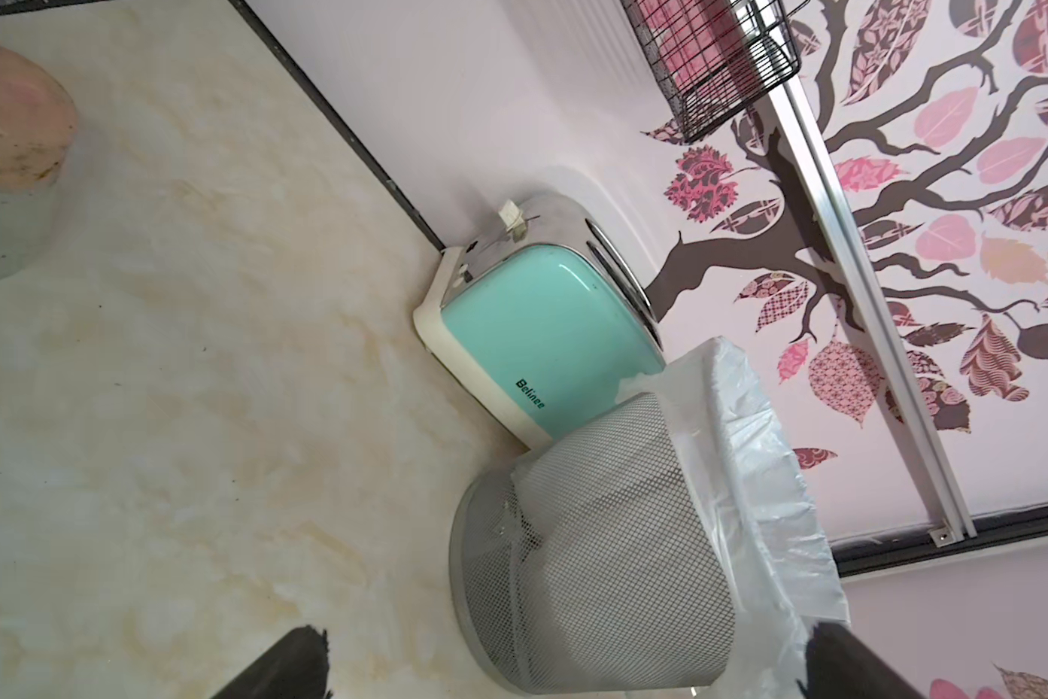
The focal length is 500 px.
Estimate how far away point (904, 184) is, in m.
0.553
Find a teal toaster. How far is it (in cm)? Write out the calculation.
Position in the image: (533, 315)
Edges: (457, 379), (622, 261)
Size in pixels = √((622 - 457)² + (379 - 261)²) = 203 px
True size ≈ 21.6 cm
Distance from the camera = focal length · true size / size in pixels = 500 · 21.6 / 203 = 53.2 cm
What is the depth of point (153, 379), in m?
0.318
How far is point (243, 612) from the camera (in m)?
0.313
